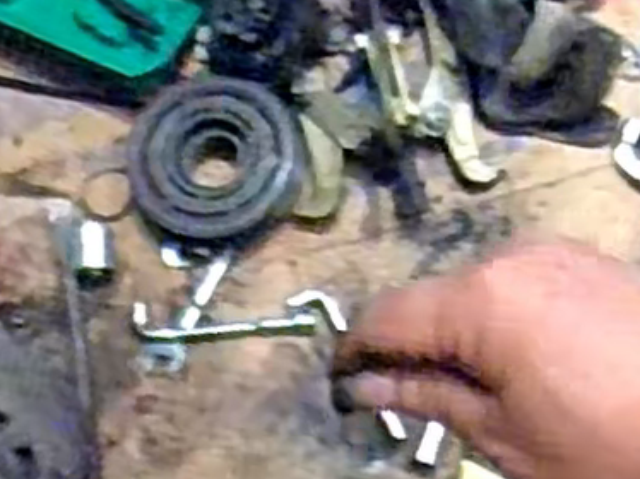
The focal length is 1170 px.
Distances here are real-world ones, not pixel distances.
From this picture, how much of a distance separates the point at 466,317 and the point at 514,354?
18 millimetres

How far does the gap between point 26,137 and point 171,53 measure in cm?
11.6

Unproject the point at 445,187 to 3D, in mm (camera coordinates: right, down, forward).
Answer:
(85, -35, 788)

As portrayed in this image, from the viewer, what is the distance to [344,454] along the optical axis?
74.7 centimetres

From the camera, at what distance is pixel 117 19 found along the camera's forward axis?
0.825m

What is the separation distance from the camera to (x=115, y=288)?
2.641 feet

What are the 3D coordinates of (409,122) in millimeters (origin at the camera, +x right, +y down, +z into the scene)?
(58, -75, 747)

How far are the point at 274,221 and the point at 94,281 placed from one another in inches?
5.06

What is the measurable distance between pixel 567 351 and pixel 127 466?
0.497 meters

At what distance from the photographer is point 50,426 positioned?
633 millimetres

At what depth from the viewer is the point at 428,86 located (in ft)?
2.596

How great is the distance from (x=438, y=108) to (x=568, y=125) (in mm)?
90

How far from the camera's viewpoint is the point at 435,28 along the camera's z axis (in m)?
0.805

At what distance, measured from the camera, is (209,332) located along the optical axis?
780mm

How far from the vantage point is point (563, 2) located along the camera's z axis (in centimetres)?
76.7

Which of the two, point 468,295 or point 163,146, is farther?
point 163,146

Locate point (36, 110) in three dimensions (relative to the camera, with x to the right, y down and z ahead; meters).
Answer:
(-0.200, -0.092, 0.848)

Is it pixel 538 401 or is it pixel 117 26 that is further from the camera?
pixel 117 26

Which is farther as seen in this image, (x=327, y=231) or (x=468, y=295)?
(x=327, y=231)

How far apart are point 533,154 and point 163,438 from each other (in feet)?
1.020

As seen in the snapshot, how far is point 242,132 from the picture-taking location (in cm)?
78.1
